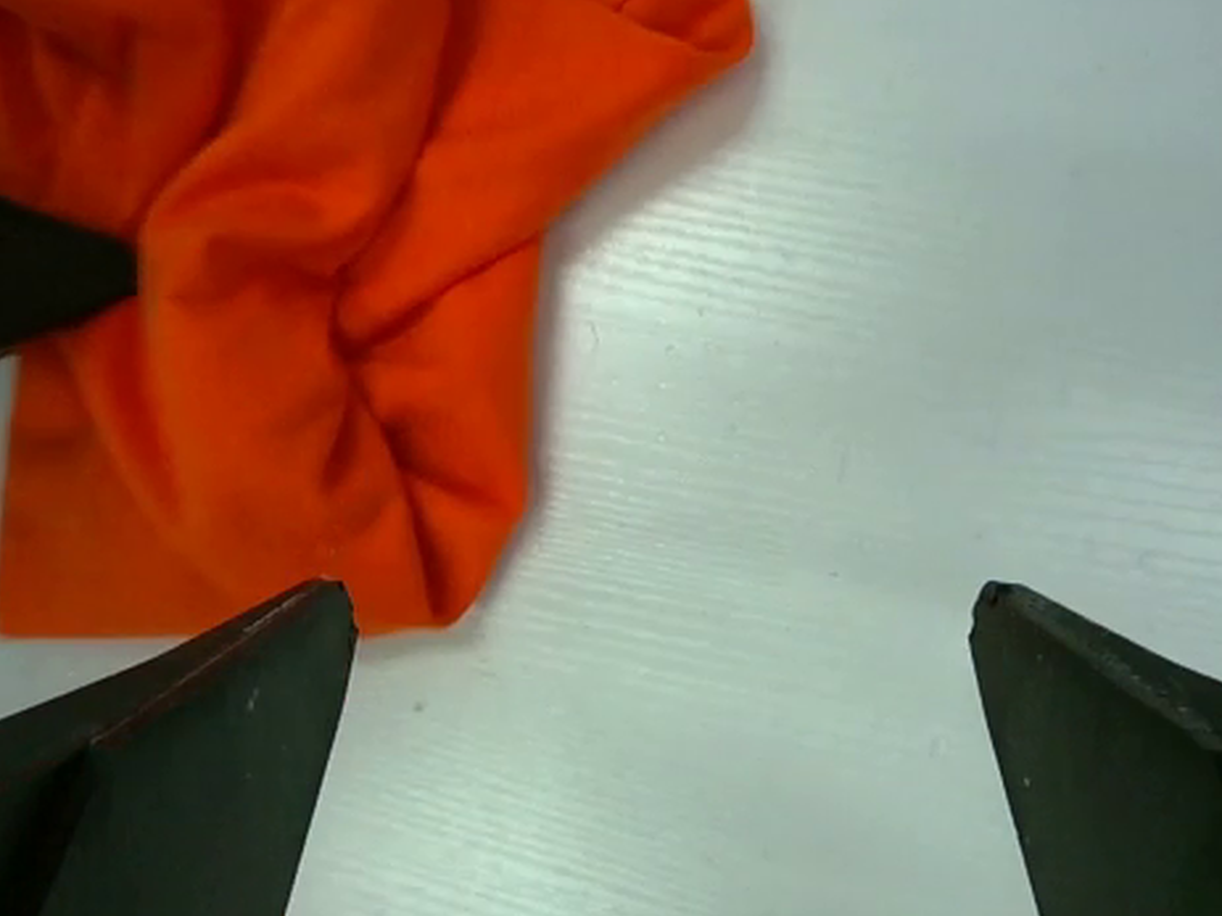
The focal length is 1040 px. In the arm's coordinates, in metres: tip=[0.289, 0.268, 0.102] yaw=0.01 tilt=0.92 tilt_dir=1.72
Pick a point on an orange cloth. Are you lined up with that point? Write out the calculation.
Orange cloth: at (328, 67)
Spot straight below the gripper: (741, 567)
Gap right in the picture: about -0.084 m
Gap up in the picture: about 0.111 m
Picture right, in the arm's axes = (cos(yaw), sin(yaw)) = (cos(0.01), sin(0.01)) = (1.000, 0.010)
Picture up, in the arm's axes = (-sin(yaw), cos(yaw)) = (-0.010, 1.000)
Move = gap right * picture right + gap up * picture up = -0.084 * (1.000, 0.010) + 0.111 * (-0.010, 1.000) = (-0.085, 0.110) m
Target = tip + move = (0.289, 0.268) + (-0.085, 0.110) = (0.204, 0.378) m
Length of the move = sqrt((-0.085)^2 + 0.110^2) = 0.139 m
Lined up (within 0.02 m)? 0.139 >= 0.02, so no
